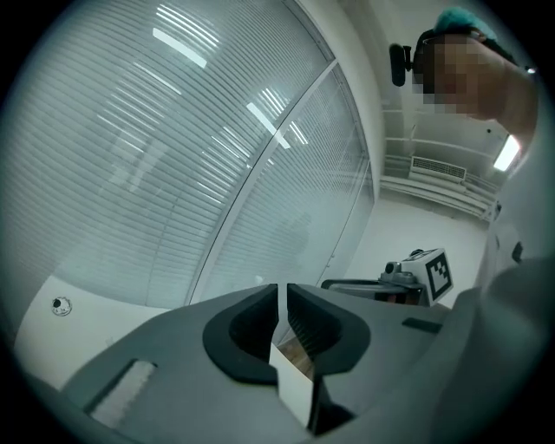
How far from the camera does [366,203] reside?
164.5cm

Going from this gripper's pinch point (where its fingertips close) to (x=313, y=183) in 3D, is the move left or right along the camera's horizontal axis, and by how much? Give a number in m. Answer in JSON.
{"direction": "right", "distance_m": 0.195}

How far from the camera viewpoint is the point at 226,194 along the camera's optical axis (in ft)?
1.414

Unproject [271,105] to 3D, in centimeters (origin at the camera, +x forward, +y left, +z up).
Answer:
(41.5, 2.6, 45.7)

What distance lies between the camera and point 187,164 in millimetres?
320

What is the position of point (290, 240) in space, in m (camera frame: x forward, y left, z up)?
(0.732, -0.071, -0.110)

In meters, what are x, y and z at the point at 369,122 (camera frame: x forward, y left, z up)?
(1.048, -0.993, 1.073)

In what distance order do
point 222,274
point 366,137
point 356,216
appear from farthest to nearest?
point 356,216
point 366,137
point 222,274

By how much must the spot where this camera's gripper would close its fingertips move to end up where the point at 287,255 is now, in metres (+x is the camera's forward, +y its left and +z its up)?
(0.639, -0.045, -0.147)

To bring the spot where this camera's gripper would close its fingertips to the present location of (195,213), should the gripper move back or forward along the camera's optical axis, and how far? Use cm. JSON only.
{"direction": "forward", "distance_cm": 26.9}

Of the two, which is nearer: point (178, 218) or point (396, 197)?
point (178, 218)

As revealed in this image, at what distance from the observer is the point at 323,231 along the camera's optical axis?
3.168 feet

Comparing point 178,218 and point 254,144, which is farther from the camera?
point 254,144

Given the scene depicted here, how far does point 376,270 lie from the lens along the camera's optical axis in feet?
5.407

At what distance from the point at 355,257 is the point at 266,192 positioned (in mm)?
1979

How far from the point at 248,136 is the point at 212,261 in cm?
46.2

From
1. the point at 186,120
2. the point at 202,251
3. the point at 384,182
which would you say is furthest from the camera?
the point at 384,182

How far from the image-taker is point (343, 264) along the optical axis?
1611 mm

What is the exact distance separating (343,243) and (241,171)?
51.89 inches

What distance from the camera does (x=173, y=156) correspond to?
11.30 inches

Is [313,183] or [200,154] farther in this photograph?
[313,183]

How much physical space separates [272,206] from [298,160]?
0.871 ft

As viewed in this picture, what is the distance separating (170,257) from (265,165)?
1.579ft

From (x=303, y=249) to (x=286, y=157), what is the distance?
1.880ft

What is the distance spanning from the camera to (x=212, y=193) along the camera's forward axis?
0.397 meters

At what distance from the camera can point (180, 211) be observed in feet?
1.132

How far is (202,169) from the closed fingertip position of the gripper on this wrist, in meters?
0.403
